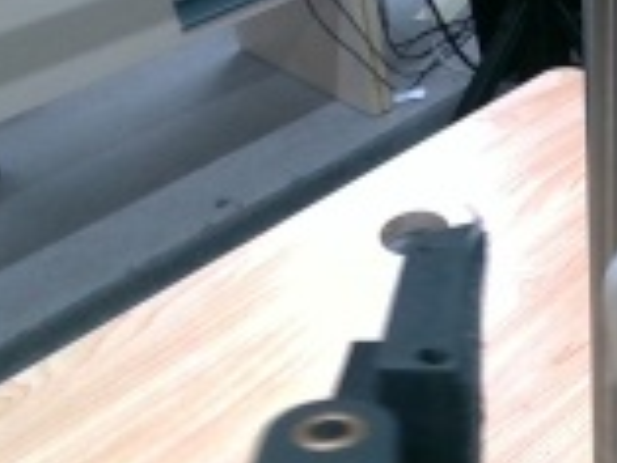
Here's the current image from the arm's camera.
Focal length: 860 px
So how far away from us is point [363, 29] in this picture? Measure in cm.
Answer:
178.6 cm.
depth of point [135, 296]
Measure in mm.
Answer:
1579 mm.
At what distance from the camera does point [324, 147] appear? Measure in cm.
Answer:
183.5 cm.
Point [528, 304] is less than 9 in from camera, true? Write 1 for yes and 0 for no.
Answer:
0
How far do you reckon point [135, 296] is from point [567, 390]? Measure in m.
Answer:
1.208 m.
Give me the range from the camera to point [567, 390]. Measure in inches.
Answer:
17.8 in.
